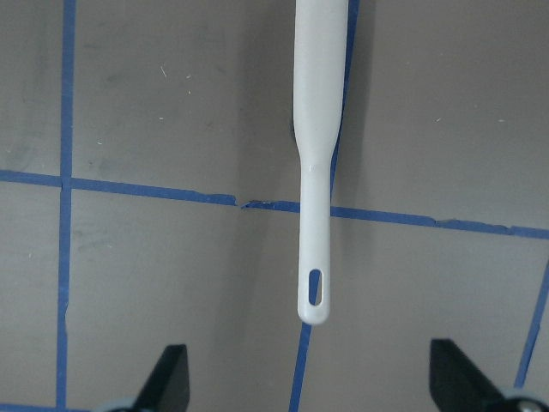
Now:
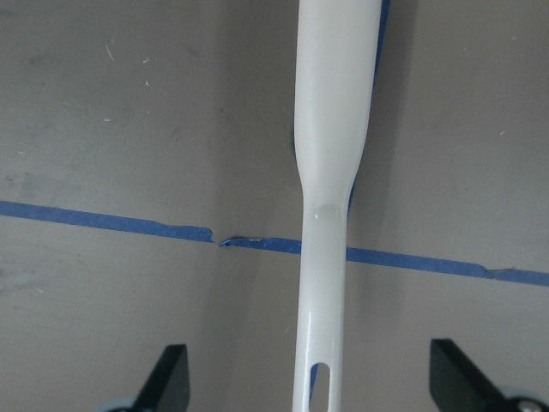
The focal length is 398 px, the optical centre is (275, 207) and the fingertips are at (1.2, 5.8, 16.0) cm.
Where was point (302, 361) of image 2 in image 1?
[303, 270]
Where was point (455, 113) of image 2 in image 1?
[404, 107]
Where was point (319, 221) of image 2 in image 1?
[312, 175]
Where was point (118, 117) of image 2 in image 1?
[169, 116]
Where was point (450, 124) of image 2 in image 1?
[401, 115]
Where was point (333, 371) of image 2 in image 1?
[324, 274]
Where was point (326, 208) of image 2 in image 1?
[316, 167]
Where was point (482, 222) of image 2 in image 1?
[429, 185]
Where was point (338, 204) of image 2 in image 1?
[324, 164]
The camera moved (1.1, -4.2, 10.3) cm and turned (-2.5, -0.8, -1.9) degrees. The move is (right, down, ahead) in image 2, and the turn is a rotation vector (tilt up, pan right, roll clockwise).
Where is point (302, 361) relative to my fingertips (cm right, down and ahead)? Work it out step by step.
Same point in image 1: (303, 270)
Lens distortion: small
Without the rotation = (303, 270) rotated by (2.5, 0.8, 1.9) degrees = (307, 253)
Disparity in y = 253 - 361 = -108 px
Pixels from centre = 253 - 207 = 46 px
Depth = (focal length × move down - pixels from centre × move ahead) / disparity = (398 × (-4.2) - 46 × 10.3) / (-108) = (-1671.6 - 473.8) / (-108) = -2145.4 / (-108) = 19.9 cm
Right of the camera = (x - centre x) × depth / focal length = (302 - 275) × 19.9 / 398 = 1.3 cm
Down from the camera = (y - centre y) × depth / focal length = (361 - 207) × 19.9 / 398 = 7.7 cm
Offset = (right, down, depth) - fingertips = (1.3, 7.7, 19.9) - (1.2, 5.8, 16.0) = (0.1, 1.9, 3.9) cm
Would the fingertips close on that exact spot? no
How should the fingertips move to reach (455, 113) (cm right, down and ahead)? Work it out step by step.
Same point in image 1: (404, 107)
Lens distortion: small
Without the rotation = (404, 107) rotated by (2.5, 0.8, 1.9) degrees = (415, 92)
Disparity in x = 415 - 455 = -40 px
Pixels from centre = 415 - 275 = 140 px
Depth = (focal length × move right - pixels from centre × move ahead) / disparity = (398 × 1.1 - 140 × 10.3) / (-40) = (437.8 - 1442) / (-40) = -1004.2 / (-40) = 25.1 cm
Right of the camera = (x - centre x) × depth / focal length = (455 - 275) × 25.1 / 398 = 11.4 cm
Down from the camera = (y - centre y) × depth / focal length = (113 - 207) × 25.1 / 398 = -5.9 cm
Offset = (right, down, depth) - fingertips = (11.4, -5.9, 25.1) - (1.2, 5.8, 16.0) = (10.2, -11.7, 9.1) cm
Would the fingertips close on that exact spot? no
